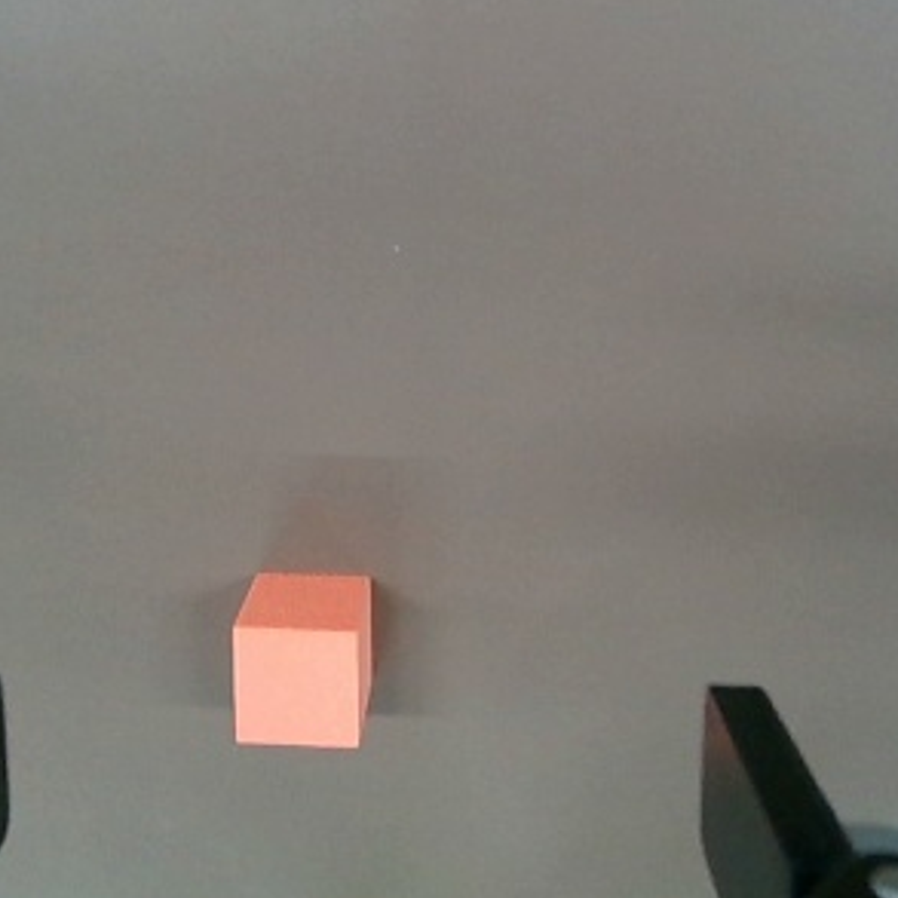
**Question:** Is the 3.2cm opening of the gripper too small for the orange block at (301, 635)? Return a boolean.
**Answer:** true

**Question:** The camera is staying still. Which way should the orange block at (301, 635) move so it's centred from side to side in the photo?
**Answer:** right

